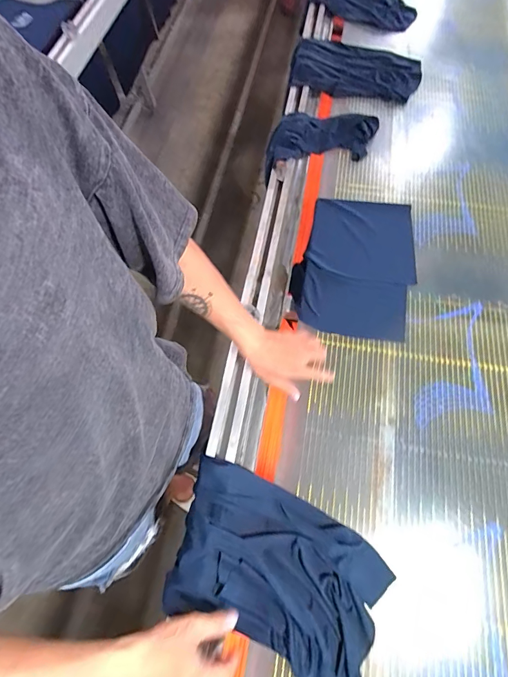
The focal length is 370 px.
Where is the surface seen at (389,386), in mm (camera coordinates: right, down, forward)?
(254, 86, 689)

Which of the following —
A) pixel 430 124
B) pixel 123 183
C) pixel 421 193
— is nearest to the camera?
pixel 123 183

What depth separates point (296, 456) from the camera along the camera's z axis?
2.194ft

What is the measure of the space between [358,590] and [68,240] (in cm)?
60.7

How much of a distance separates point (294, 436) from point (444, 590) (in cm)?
31.0

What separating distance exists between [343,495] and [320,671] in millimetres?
218

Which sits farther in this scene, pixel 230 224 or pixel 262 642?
pixel 230 224

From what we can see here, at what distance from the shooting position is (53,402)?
0.27 meters

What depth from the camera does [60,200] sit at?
0.26 m

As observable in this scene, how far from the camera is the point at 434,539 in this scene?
1.987 ft

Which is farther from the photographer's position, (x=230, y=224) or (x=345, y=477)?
(x=230, y=224)

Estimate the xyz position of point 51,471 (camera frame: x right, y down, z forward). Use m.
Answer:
(-0.150, 0.097, 0.300)

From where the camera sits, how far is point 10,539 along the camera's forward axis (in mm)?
295

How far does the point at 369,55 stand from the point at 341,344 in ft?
2.83

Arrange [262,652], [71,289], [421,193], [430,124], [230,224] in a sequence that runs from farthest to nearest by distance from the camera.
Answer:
[230,224], [430,124], [421,193], [262,652], [71,289]

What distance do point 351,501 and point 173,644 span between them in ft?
1.01

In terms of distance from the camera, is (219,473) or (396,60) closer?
(219,473)

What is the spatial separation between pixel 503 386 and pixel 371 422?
0.27 m

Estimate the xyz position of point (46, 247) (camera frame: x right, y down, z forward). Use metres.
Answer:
(-0.131, -0.059, 0.241)

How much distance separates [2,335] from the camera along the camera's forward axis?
0.22 metres

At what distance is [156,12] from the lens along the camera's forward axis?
5.070ft

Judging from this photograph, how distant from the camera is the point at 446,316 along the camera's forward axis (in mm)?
735

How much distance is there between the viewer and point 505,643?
554mm
